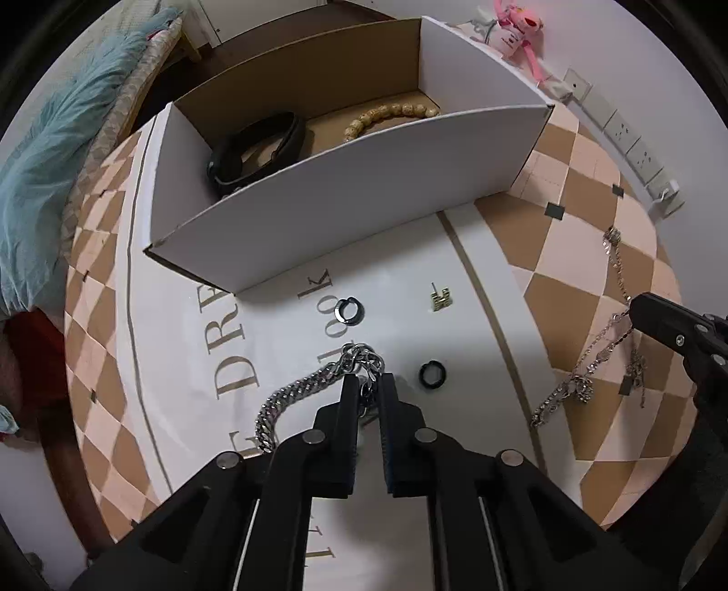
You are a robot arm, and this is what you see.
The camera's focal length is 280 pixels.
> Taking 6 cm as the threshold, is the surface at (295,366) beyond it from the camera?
Yes.
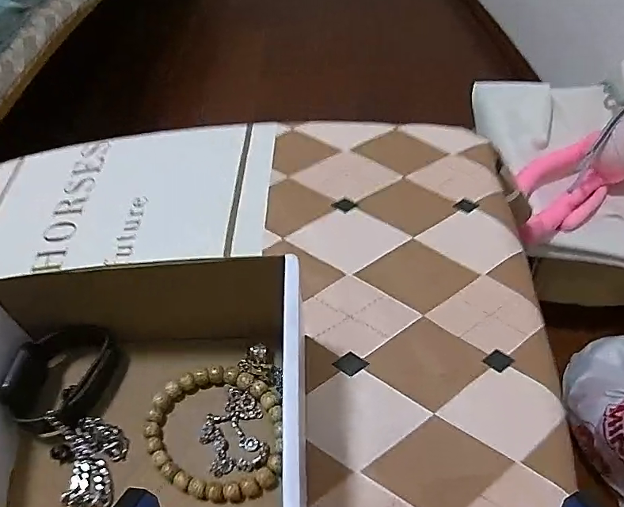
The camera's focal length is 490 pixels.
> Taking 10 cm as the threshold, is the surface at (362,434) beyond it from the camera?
Yes.
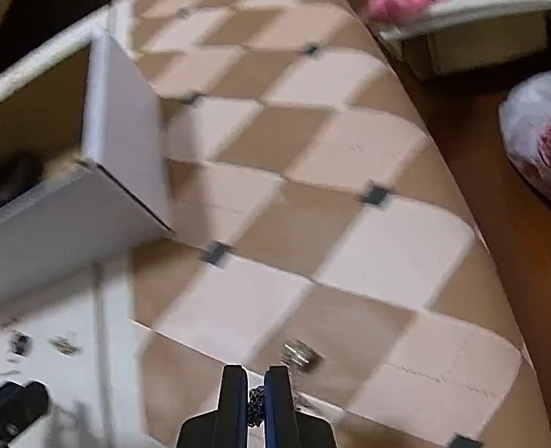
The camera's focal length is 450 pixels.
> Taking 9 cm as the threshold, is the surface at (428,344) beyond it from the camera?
Yes.
